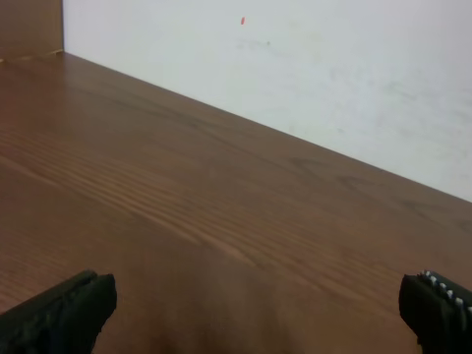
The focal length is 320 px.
Looking down the gripper's axis, how far ahead of the tips is the wooden side board located at 259,237, in cm?
22.2 cm
